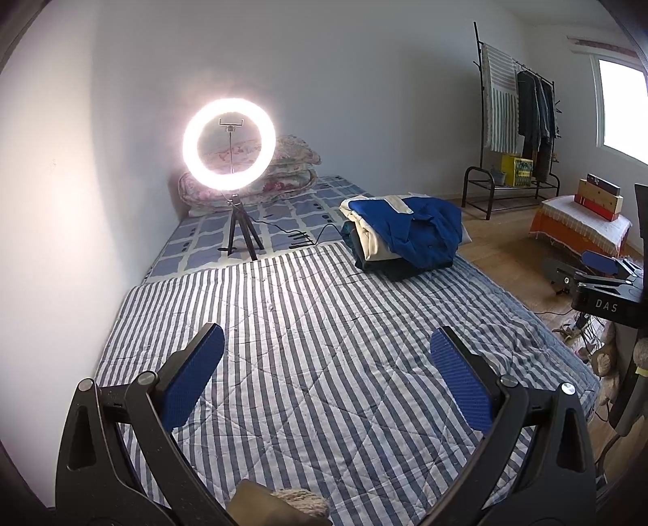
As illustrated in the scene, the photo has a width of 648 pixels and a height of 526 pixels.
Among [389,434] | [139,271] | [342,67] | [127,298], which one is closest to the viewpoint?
[389,434]

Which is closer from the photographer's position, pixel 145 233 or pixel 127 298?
pixel 127 298

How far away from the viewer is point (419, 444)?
26.1 centimetres

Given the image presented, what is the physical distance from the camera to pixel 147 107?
0.83 meters

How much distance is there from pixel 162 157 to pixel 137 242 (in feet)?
1.88

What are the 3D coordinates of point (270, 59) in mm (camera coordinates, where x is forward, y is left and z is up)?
(1237, 355, 1282)

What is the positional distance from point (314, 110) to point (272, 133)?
3.332ft

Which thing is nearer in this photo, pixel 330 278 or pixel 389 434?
pixel 389 434

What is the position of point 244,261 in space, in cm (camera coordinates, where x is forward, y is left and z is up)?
(77.6, 25.7, -1.8)

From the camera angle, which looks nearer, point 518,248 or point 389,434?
point 389,434

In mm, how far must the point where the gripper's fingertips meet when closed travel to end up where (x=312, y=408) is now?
289

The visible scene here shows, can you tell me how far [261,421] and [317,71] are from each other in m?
1.83

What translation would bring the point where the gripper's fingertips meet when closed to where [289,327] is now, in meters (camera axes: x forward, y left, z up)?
(0.365, 0.073, -0.112)

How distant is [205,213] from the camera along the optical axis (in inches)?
50.24

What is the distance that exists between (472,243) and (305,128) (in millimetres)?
1325

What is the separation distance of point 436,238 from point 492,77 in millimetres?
1962

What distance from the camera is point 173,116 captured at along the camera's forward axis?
1.16 meters

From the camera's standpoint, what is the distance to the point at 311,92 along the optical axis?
1.42 meters

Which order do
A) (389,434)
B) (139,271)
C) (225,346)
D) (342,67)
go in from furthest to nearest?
1. (342,67)
2. (139,271)
3. (225,346)
4. (389,434)

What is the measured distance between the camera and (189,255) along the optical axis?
85.2cm

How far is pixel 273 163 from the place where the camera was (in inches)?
46.06

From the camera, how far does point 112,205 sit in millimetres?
614

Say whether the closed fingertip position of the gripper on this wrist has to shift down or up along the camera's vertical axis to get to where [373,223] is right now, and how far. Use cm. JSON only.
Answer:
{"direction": "up", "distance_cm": 11.7}

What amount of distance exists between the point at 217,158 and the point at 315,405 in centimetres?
125.1

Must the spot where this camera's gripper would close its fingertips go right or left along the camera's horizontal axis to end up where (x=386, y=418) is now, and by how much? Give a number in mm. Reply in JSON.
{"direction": "right", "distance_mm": 92}

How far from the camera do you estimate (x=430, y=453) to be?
243 mm

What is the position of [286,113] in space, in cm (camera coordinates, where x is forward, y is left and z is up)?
(145.5, 25.2, 93.8)
